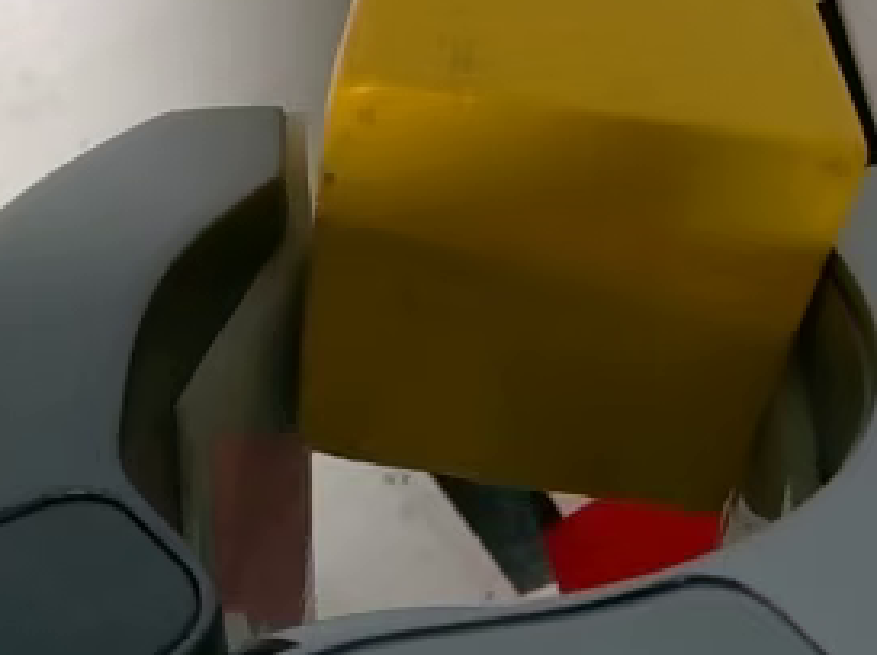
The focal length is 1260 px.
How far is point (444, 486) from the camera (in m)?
0.25
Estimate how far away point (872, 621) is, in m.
0.06
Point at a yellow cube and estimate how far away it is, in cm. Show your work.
Position in the image: (583, 200)
Endpoints: (322, 168), (838, 237)
Size in the image = √((838 − 322)² + (237 − 168)²) = 521 px
Physical size ≈ 3.7 cm
Depth = focal length × physical size / size in the image = 1260 × 3.7 / 521 = 8.9 cm
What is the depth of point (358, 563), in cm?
26.7
